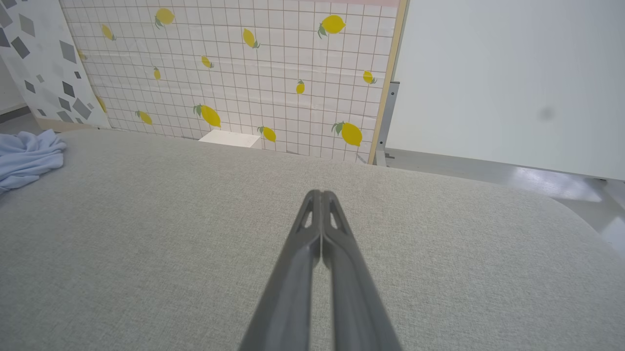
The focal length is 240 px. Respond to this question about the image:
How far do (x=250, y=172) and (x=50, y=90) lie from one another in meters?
1.435

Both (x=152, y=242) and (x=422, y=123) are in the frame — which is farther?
(x=422, y=123)

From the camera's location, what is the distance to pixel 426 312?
21.5 centimetres

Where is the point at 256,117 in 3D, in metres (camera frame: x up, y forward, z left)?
(0.227, 0.976, 0.230)

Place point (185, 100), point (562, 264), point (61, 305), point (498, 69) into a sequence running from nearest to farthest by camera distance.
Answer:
point (61, 305), point (562, 264), point (498, 69), point (185, 100)

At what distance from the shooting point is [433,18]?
827 mm

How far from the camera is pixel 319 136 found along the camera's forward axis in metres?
0.963

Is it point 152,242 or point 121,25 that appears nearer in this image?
point 152,242

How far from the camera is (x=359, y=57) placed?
77.8 cm

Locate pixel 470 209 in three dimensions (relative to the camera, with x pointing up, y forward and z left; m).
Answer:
(-0.053, 0.348, -0.229)

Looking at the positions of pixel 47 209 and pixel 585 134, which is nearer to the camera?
pixel 47 209

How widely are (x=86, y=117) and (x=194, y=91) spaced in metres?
0.681

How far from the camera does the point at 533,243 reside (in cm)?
30.1

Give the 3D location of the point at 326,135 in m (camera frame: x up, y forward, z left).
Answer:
(0.150, 0.954, -0.055)

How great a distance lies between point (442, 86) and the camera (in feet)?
3.081

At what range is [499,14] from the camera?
0.780 m

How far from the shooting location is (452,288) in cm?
23.7

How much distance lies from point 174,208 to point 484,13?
1.072 m

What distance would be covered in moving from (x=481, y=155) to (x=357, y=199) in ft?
3.239

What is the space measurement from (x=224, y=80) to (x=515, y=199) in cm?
93.9

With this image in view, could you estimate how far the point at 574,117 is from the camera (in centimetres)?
89.3

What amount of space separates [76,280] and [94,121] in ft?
4.339

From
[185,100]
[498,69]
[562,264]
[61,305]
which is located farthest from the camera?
[185,100]
